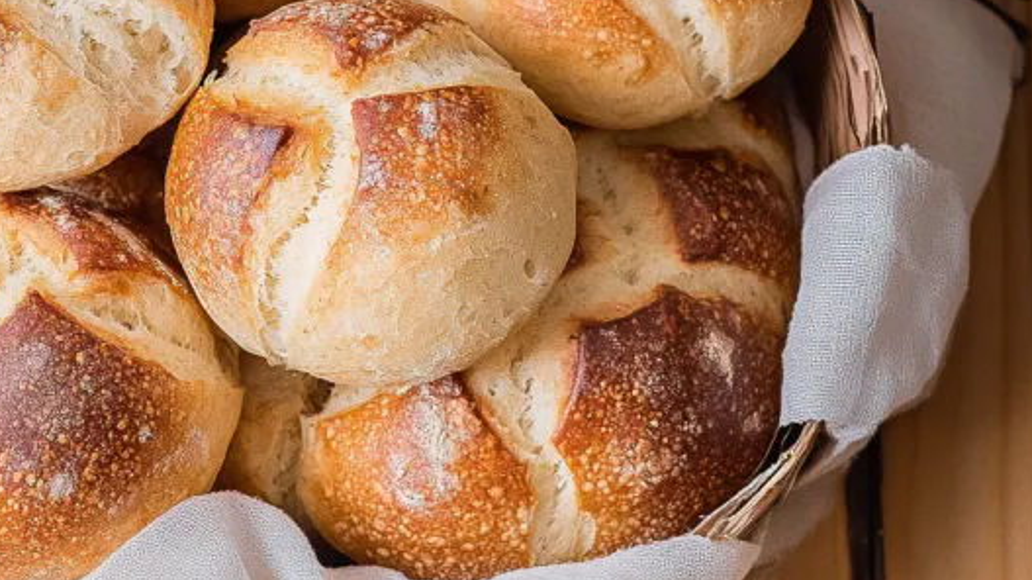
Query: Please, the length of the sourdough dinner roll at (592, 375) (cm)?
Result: about 11.5 centimeters
